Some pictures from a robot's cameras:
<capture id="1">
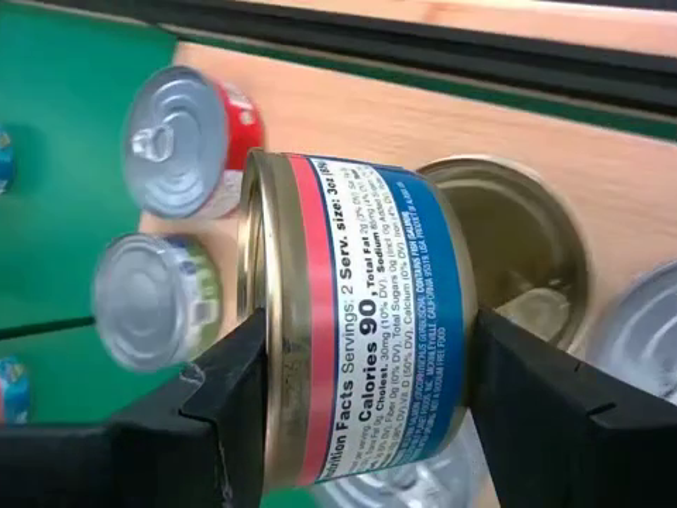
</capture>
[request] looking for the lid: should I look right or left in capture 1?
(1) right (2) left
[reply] (2)
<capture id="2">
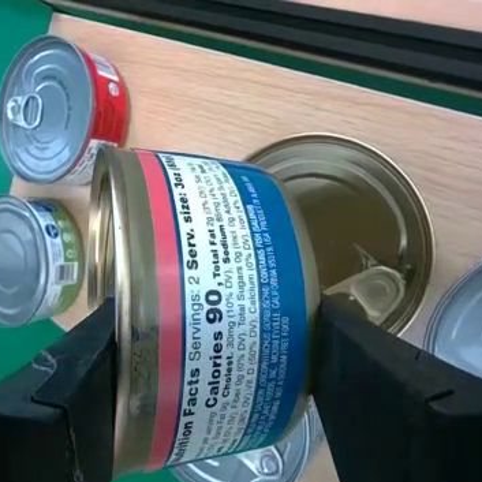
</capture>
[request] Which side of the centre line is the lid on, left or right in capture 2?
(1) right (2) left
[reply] (2)
